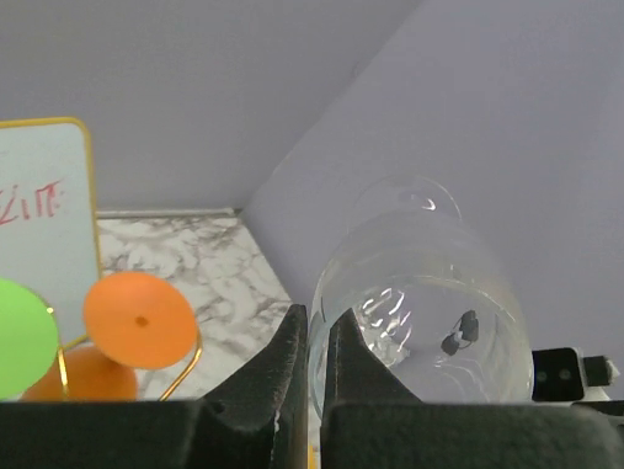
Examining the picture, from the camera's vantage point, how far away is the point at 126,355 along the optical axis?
302mm

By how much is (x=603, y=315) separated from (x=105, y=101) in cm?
77.8

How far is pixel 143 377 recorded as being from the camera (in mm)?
688

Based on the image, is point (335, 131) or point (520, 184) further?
point (335, 131)

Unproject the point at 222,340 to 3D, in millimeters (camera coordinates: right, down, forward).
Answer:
(-152, 180, 826)

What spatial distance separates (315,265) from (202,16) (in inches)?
21.12

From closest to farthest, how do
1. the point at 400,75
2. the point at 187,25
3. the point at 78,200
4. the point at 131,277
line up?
the point at 131,277
the point at 78,200
the point at 187,25
the point at 400,75

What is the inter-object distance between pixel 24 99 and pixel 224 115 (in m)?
0.302

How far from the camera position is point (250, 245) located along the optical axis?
41.49 inches

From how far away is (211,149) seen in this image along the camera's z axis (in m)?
0.884

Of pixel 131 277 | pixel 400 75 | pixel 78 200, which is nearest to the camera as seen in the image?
pixel 131 277

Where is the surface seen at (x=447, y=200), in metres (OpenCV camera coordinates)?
(0.239, -0.060, 0.838)

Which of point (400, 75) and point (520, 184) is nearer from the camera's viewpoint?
point (520, 184)

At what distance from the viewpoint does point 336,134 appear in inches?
38.28

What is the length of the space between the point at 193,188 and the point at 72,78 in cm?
36.8

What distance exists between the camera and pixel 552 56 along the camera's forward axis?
28.38 inches

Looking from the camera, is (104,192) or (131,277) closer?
(131,277)

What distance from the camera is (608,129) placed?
67.8cm

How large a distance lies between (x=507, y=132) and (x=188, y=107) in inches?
19.98

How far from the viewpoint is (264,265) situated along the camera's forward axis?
3.398ft

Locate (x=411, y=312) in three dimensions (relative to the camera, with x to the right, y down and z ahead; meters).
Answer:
(0.030, 0.024, 0.144)

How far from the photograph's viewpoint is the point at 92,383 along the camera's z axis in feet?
1.141

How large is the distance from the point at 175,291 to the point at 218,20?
443 millimetres
